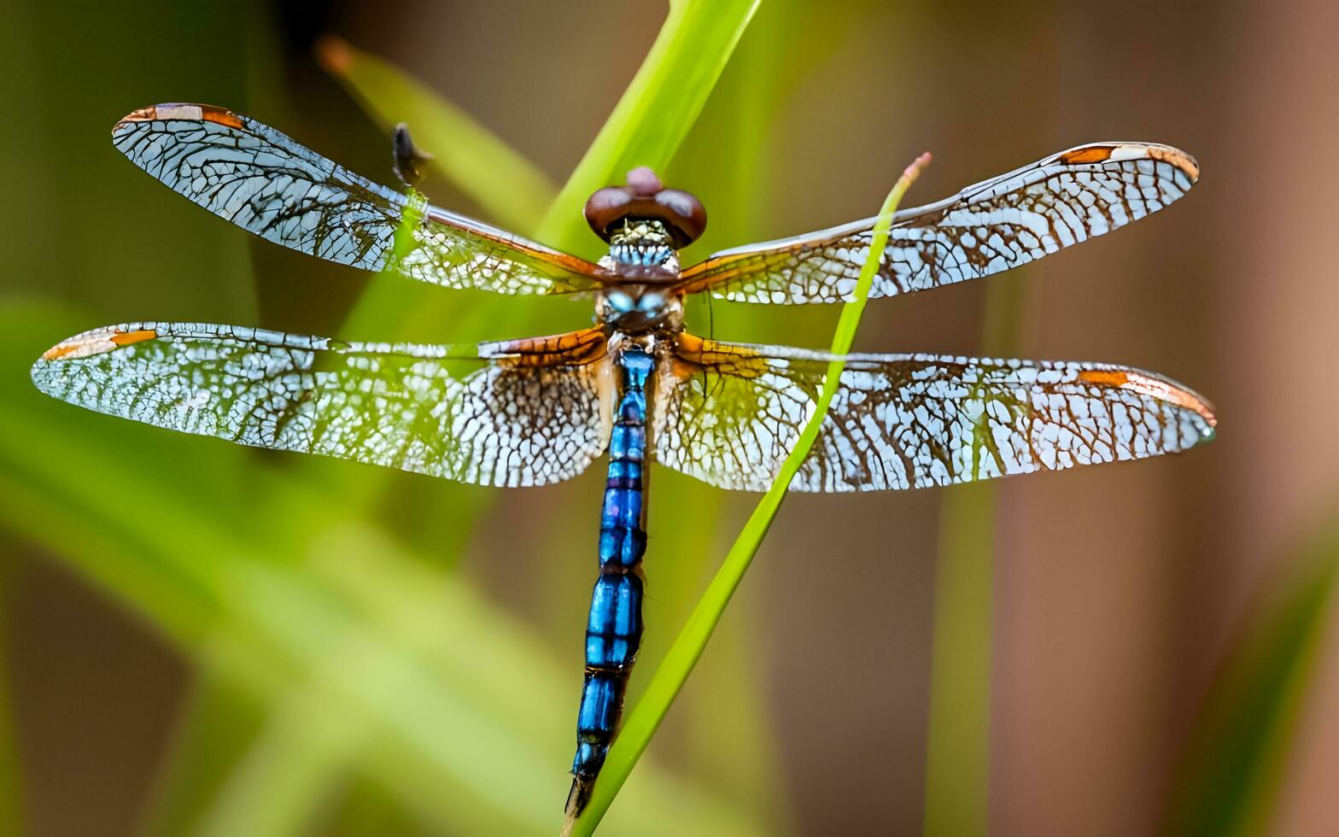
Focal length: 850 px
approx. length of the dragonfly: 7 centimetres.
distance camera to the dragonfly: 5 centimetres.
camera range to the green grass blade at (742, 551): 4 centimetres.
